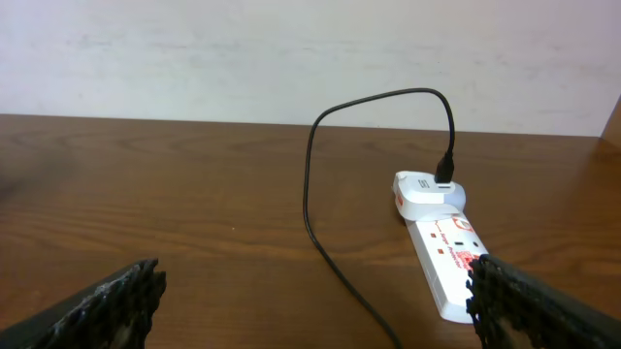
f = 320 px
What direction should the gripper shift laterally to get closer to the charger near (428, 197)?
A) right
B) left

A

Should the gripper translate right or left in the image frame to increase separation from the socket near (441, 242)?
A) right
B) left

B

